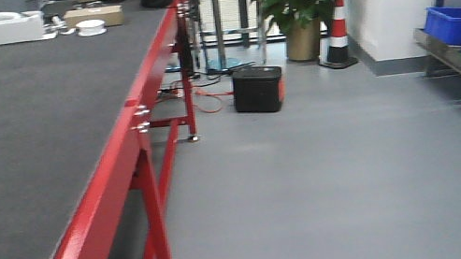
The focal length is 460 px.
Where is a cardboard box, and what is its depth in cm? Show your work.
Location: (112, 13)
Edges: (63, 18), (122, 15)
Size in the image = sqrt((122 - 63)**2 + (18 - 15)**2) = 59 px
Real size ~ 23.7 cm
Depth = focal length * real size / size in the image = 460 * 23.7 / 59 = 184.8 cm
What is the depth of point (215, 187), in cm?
225.8
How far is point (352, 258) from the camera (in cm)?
177.5
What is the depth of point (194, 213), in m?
2.089
